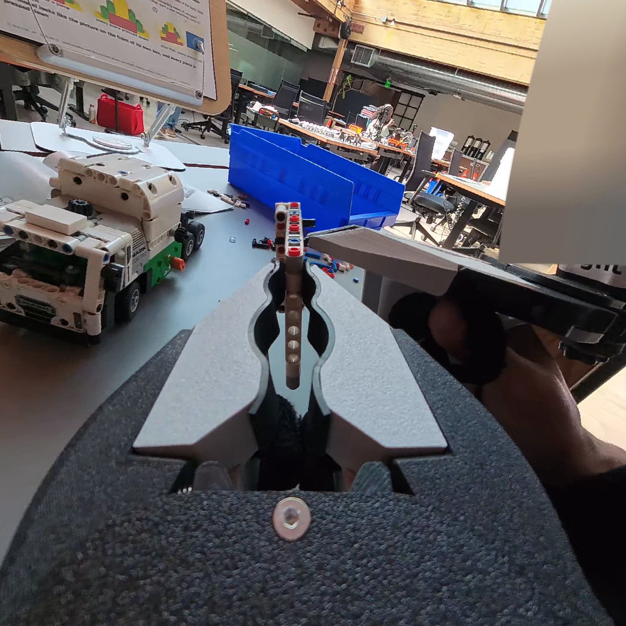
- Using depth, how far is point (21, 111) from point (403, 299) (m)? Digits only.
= 4.253
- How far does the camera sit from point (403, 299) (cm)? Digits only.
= 15.2
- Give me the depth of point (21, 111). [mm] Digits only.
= 2740
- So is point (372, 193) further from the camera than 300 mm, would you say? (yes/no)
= Yes
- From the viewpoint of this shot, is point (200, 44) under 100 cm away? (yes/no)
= Yes
